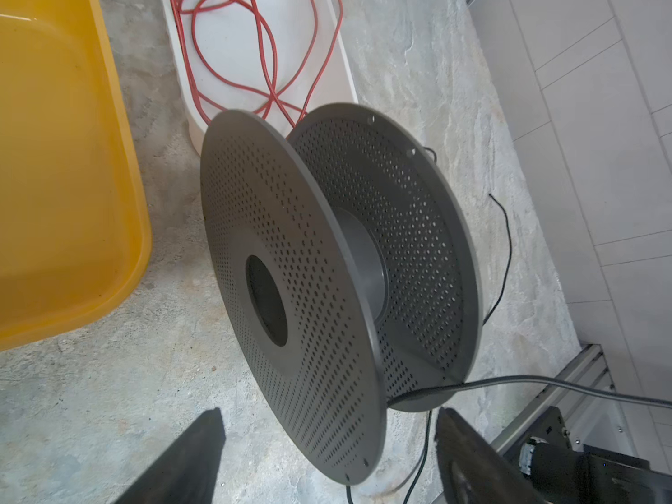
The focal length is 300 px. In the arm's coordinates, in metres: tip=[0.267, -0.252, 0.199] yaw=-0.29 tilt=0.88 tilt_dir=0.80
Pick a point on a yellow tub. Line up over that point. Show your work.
Yellow tub: at (5, 150)
Going straight down, the gripper lands at: (213, 378)
Offset right in the image ~ -0.156 m
Offset up in the image ~ 0.148 m
Image right, in the arm's axes = (cos(yaw), sin(yaw)) = (cos(-0.29), sin(-0.29)) = (0.958, -0.286)
Image up, in the arm's axes = (-sin(yaw), cos(yaw)) = (0.286, 0.958)
Move = offset right * image right + offset up * image up = -0.156 * (0.958, -0.286) + 0.148 * (0.286, 0.958) = (-0.107, 0.186) m
Goal = tip + move = (0.267, -0.252) + (-0.107, 0.186) = (0.160, -0.066) m
Length of the move = sqrt((-0.107)**2 + 0.186**2) = 0.215 m
Lined up before moving (within 0.02 m)? 0.215 >= 0.02, so no
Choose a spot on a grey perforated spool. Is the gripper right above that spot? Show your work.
Grey perforated spool: at (333, 267)
Going straight down, the gripper lands at: (213, 378)
Offset right in the image ~ 0.003 m
Offset up in the image ~ 0.048 m
Image right, in the arm's axes = (cos(yaw), sin(yaw)) = (cos(-0.29), sin(-0.29)) = (0.958, -0.286)
Image up, in the arm's axes = (-sin(yaw), cos(yaw)) = (0.286, 0.958)
Move = offset right * image right + offset up * image up = 0.003 * (0.958, -0.286) + 0.048 * (0.286, 0.958) = (0.017, 0.045) m
Goal = tip + move = (0.267, -0.252) + (0.017, 0.045) = (0.284, -0.207) m
Length of the move = sqrt(0.017**2 + 0.045**2) = 0.048 m
Lined up (within 0.02 m)? 0.048 >= 0.02, so no
